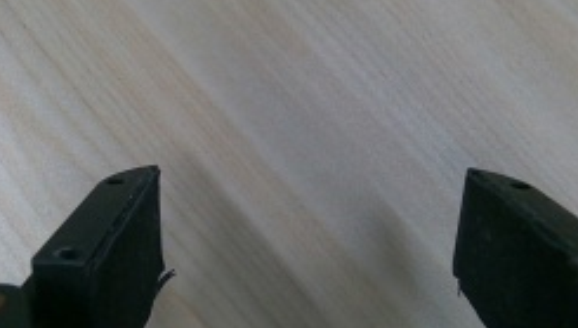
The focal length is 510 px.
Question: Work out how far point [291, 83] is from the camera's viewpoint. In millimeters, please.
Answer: 129 millimeters.

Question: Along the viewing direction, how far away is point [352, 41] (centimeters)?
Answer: 13.3 centimeters.

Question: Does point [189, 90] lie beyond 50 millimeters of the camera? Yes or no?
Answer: Yes.

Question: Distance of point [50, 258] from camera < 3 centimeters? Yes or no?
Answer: No.

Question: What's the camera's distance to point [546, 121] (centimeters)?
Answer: 13.4 centimeters.

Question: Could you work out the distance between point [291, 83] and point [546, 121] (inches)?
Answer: 2.6 inches.

